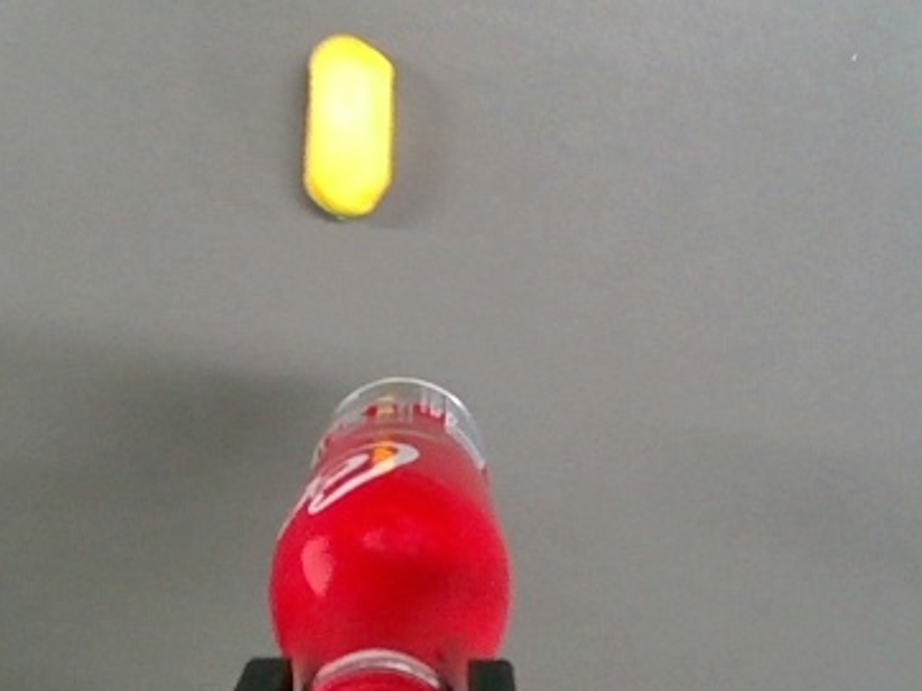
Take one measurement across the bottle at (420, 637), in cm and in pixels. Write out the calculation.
Actual size ≈ 4.4 cm
Edges: (276, 637), (503, 637)
Apparent size = 503 - 276 = 227 px
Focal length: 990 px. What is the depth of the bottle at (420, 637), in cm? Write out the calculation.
Distance = focal length * actual size / apparent size = 990 * 4.4 / 227 = 19.2 cm
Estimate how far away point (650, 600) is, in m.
0.56
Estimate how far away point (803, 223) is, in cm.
50.7
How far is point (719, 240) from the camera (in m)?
0.51
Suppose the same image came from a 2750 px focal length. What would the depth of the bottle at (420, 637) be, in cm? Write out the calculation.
Distance = focal length * actual size / apparent size = 2750 * 4.4 / 227 = 53.3 cm
